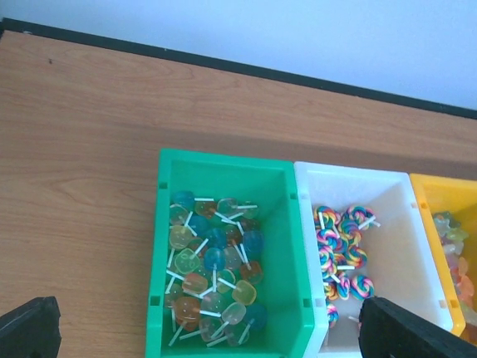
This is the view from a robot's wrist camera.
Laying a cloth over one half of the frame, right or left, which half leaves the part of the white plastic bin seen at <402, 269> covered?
right
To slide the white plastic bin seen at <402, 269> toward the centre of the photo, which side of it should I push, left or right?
right
